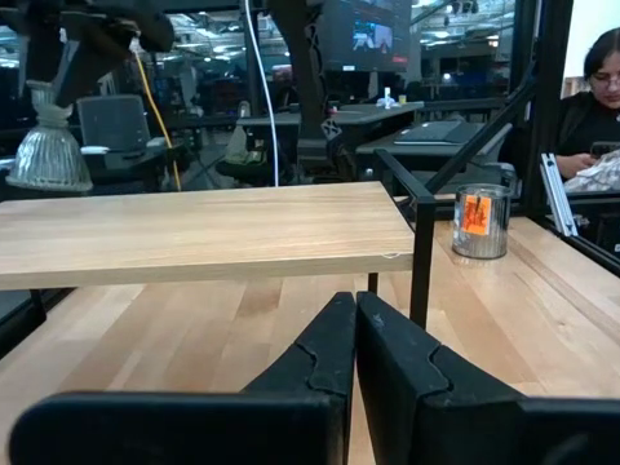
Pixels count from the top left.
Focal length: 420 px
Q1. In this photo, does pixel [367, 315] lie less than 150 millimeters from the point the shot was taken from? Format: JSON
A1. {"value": true}

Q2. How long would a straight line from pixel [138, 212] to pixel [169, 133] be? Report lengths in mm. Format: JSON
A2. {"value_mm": 3008}

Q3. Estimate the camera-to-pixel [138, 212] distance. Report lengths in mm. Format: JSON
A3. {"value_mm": 374}

